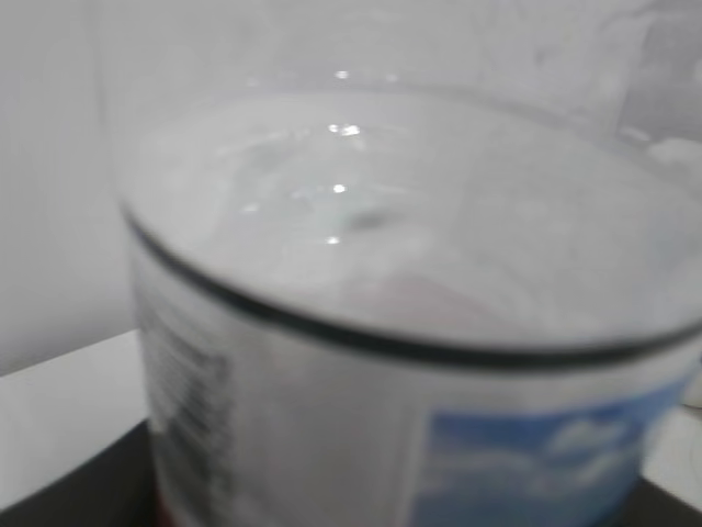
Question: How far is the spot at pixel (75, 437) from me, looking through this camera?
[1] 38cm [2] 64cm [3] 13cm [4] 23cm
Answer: 4

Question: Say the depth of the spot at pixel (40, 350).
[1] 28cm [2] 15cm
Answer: 1

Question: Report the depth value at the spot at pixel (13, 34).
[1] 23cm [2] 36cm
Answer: 1

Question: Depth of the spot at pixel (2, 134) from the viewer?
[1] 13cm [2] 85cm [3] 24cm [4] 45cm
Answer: 3

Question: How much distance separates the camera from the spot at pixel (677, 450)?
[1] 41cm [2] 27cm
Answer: 2

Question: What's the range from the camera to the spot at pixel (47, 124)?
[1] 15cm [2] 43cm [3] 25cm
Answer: 3

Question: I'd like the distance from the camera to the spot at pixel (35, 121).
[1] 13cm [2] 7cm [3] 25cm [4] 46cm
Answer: 3

